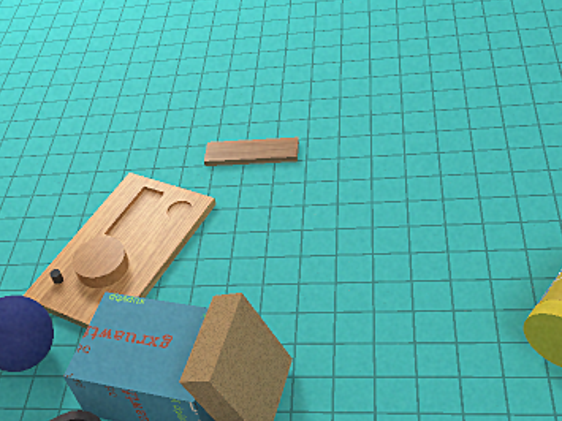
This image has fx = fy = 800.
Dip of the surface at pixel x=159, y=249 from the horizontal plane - 0 deg
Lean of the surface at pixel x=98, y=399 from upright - 0 deg
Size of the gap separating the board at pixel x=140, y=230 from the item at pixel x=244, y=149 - 44 mm
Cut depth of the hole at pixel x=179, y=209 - 4 mm
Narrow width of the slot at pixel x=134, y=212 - 26 mm
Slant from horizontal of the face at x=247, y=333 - 69 deg
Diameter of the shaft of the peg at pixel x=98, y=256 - 51 mm
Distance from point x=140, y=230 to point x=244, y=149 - 146 mm
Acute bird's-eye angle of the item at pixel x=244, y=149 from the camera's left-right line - 4 deg
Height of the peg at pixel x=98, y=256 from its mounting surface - 16 mm
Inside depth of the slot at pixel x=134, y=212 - 5 mm
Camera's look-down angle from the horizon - 45 deg
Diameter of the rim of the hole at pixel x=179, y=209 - 26 mm
